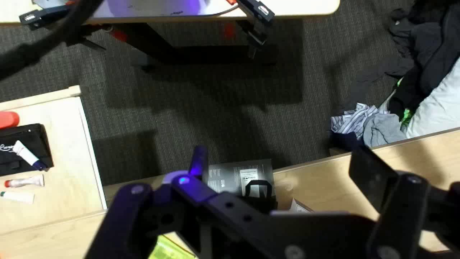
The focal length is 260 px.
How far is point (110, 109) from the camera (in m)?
1.309
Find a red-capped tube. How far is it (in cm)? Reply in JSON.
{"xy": [25, 181], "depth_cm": 60.6}
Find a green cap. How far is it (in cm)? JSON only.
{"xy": [2, 194], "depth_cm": 61.8}
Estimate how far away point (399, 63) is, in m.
1.237
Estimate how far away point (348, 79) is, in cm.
129.3
